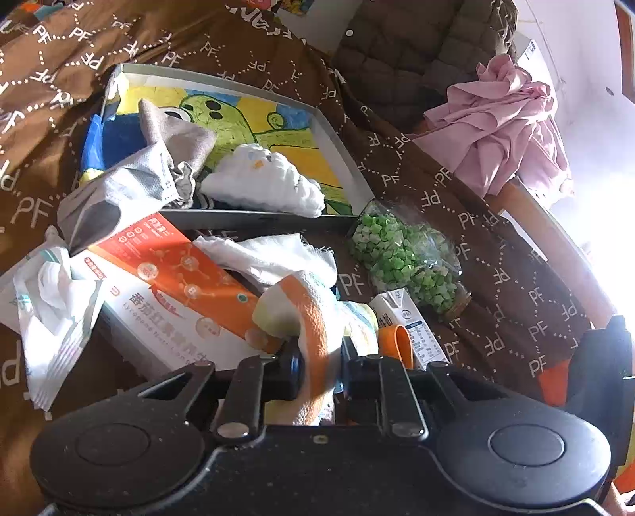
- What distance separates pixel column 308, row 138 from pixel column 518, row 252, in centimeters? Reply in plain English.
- The estimated distance from pixel column 518, row 252 to pixel column 308, row 138 is 40.2 centimeters.
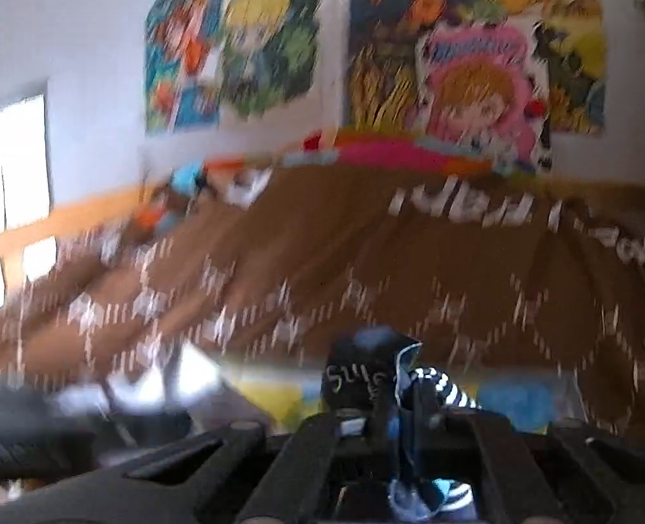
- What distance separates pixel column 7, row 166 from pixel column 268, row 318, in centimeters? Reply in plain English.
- The estimated distance from pixel column 268, row 318 to pixel column 7, row 166 is 169.4 centimeters.
